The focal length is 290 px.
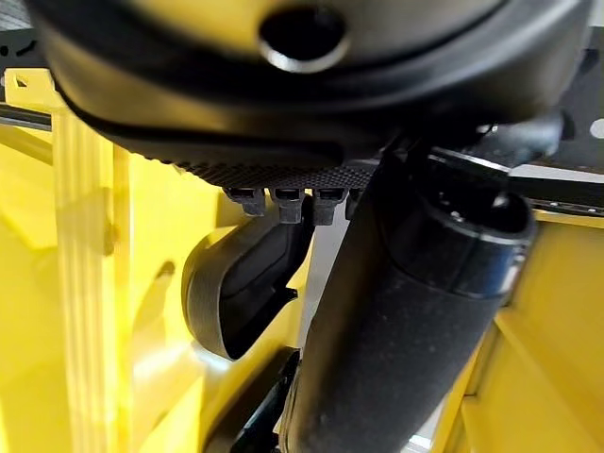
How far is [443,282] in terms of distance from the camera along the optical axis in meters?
0.06

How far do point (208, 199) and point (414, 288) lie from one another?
26.4 cm

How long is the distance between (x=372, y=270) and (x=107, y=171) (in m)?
0.21

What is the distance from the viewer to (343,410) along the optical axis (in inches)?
3.14

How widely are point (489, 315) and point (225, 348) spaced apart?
330 millimetres

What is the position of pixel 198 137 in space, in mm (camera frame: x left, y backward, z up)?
(26, -64, 23)

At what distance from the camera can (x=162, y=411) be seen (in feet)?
1.00

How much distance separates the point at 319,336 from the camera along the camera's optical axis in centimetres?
8.7

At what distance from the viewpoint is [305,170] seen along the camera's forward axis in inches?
3.06

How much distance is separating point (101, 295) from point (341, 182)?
0.752 feet

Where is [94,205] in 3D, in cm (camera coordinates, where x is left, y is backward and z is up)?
(15.7, -20.4, 2.4)

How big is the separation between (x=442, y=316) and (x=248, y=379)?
50.0 cm

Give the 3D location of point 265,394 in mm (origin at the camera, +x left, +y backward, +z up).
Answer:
(88, -508, -274)

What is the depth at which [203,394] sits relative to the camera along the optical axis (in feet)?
1.23

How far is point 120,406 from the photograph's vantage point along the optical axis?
0.26 meters

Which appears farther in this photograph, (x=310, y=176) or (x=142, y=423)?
(x=142, y=423)

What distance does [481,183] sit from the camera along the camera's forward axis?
0.06m

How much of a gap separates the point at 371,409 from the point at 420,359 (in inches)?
0.82

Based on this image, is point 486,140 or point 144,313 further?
point 144,313

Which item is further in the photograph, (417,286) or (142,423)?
(142,423)

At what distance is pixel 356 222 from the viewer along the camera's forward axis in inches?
2.89
